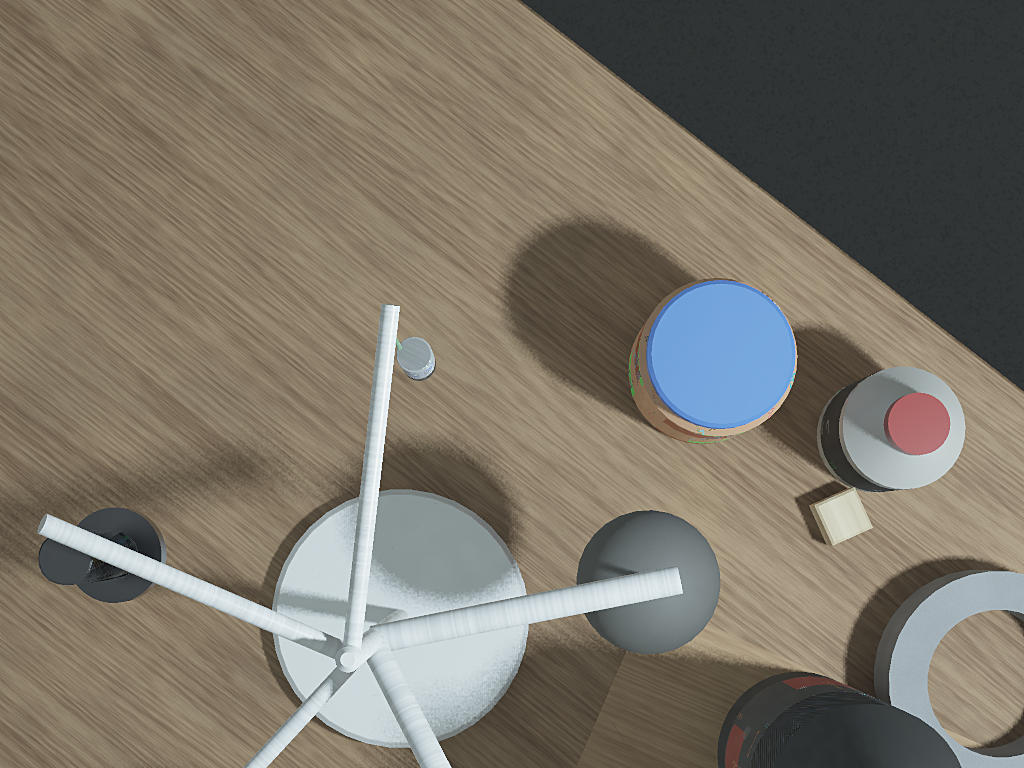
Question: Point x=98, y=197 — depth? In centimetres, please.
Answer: 123.0 cm

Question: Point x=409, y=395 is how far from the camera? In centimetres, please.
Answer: 122.3 cm

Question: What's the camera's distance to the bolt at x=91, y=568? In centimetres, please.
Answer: 80.3 cm

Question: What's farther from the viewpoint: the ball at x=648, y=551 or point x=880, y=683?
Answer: Point x=880, y=683

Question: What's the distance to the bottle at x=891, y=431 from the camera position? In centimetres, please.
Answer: 108.6 cm

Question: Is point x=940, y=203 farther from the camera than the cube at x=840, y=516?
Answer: Yes

